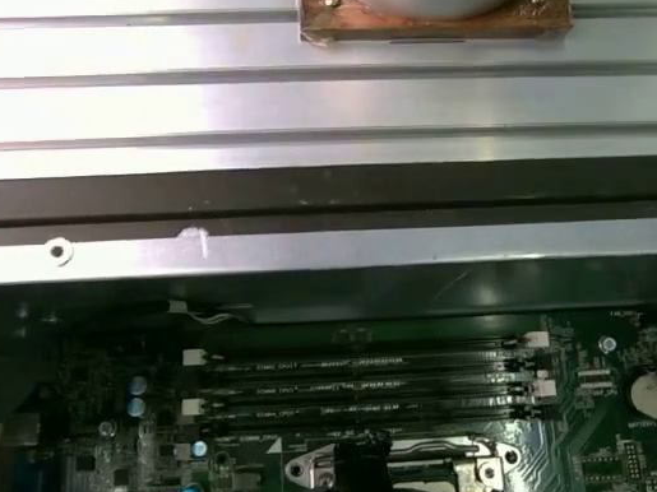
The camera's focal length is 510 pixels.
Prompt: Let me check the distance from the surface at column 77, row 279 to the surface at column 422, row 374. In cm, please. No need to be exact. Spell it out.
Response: seventeen centimetres

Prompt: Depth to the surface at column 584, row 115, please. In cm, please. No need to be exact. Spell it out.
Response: twenty-nine centimetres

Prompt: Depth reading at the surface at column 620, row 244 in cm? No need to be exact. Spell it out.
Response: nine centimetres

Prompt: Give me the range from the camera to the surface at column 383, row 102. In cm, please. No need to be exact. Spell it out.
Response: twenty-nine centimetres

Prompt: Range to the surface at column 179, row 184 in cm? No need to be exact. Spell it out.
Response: nine centimetres

